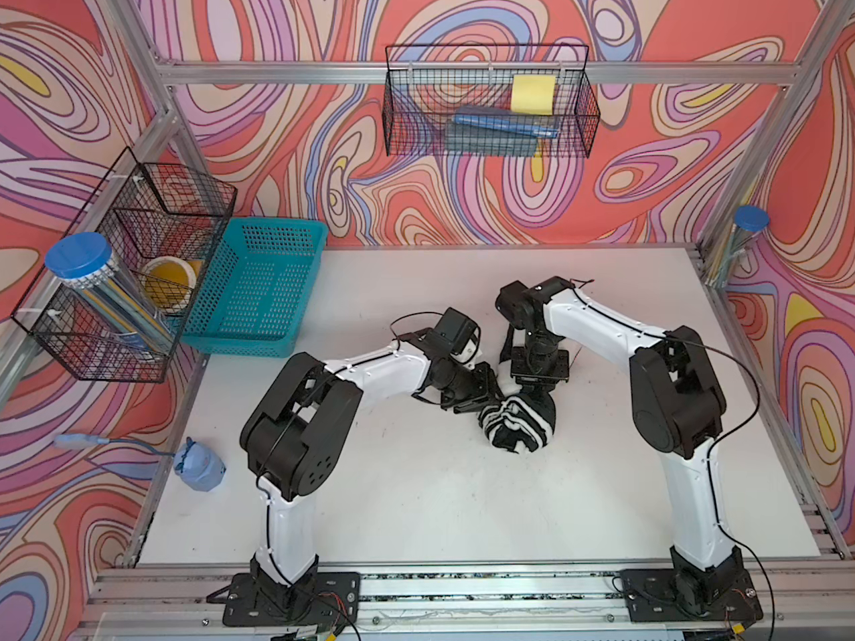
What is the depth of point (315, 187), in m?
1.130
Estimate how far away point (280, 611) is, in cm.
67.6
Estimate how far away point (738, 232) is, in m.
1.054
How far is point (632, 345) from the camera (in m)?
0.586
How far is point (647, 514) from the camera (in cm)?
83.6
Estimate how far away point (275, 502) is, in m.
0.545
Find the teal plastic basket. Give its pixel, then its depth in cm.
(252, 298), 112.9 cm
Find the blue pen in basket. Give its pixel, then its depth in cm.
(489, 122), 89.4 cm
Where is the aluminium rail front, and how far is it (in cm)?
(507, 601), 75.9 cm
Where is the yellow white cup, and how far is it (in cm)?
(169, 285), 71.6 cm
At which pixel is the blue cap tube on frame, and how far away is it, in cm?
(748, 222), 103.7 cm
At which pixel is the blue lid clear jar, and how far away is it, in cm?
(82, 261), 57.4 cm
